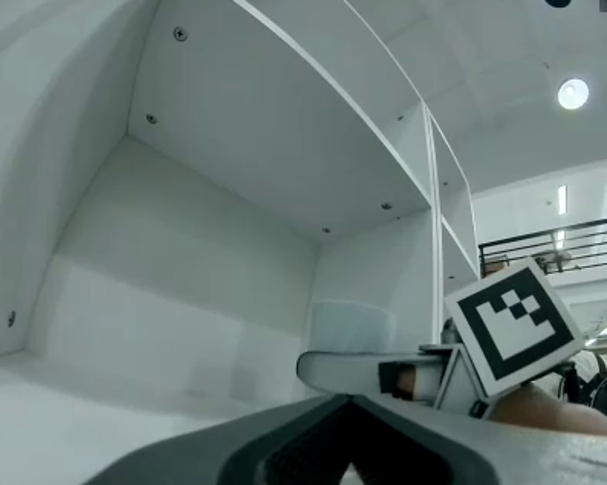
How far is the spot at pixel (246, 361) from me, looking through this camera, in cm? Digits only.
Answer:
31.4
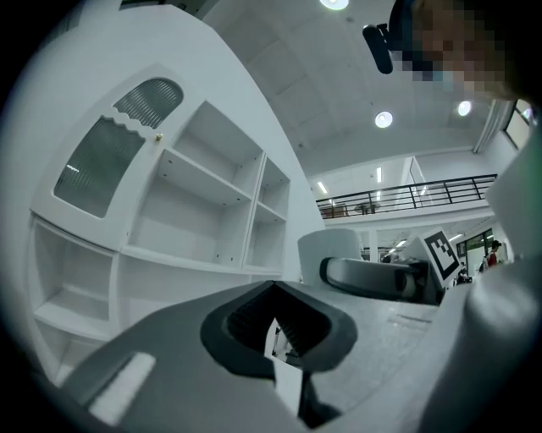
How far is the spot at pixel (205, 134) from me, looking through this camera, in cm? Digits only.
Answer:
56.7
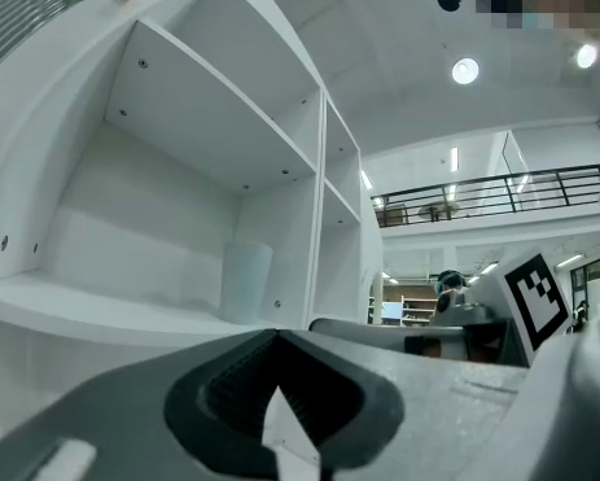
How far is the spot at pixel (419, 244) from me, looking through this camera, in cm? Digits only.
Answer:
314.4
